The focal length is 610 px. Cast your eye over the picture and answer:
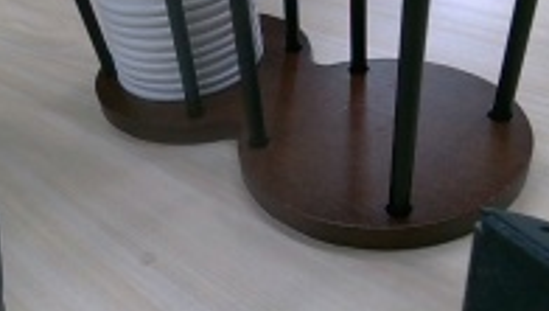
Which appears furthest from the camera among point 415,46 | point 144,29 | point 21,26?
point 21,26

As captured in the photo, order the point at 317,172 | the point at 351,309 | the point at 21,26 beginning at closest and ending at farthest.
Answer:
the point at 351,309 < the point at 317,172 < the point at 21,26

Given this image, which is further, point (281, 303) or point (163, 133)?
point (163, 133)

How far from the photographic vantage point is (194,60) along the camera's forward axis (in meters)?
0.261

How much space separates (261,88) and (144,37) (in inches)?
2.24

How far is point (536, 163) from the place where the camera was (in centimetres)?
23.7

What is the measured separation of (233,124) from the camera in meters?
0.262

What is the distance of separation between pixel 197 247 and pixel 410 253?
0.073 meters

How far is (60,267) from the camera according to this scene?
0.705 ft

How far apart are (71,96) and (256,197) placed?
5.44 inches

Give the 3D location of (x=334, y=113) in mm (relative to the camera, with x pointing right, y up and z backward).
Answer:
(23, 17, -256)

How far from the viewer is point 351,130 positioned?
0.247 meters

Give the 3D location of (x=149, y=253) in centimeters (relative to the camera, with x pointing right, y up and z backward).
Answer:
(-4.6, -3.6, -21.7)

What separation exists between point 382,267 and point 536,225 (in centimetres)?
10.9

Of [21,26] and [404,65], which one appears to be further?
[21,26]

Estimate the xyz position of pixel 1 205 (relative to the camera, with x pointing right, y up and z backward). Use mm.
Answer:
(-117, -21, -247)

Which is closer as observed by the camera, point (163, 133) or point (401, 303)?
point (401, 303)

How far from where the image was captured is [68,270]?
214 millimetres

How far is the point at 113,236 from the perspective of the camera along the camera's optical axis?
0.741 feet

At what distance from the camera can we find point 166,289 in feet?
0.666

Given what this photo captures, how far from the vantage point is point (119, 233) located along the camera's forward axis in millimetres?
227

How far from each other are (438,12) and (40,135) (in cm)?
21.3

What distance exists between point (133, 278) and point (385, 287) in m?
0.085
